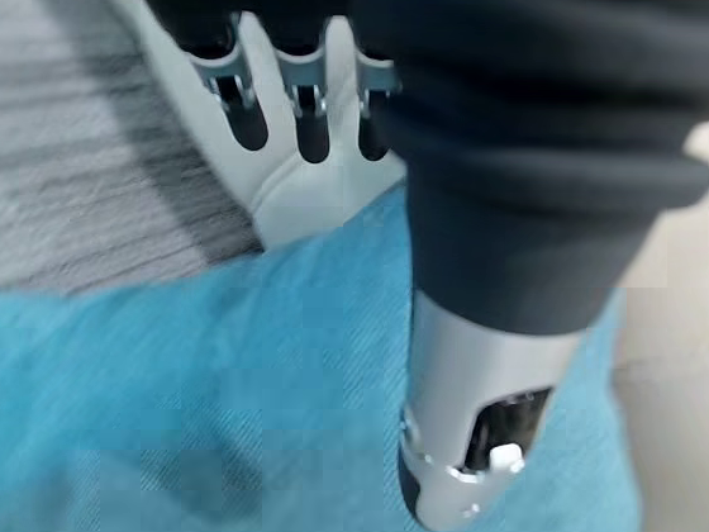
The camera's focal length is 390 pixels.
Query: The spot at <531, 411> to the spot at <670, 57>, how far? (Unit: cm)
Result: 6 centimetres
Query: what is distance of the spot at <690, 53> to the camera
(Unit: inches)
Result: 2 inches
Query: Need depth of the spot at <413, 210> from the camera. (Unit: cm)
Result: 7 centimetres
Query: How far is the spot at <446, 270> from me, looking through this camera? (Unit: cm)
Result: 7 centimetres
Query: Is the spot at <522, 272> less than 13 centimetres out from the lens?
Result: yes
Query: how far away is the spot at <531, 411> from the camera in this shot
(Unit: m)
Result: 0.08 metres
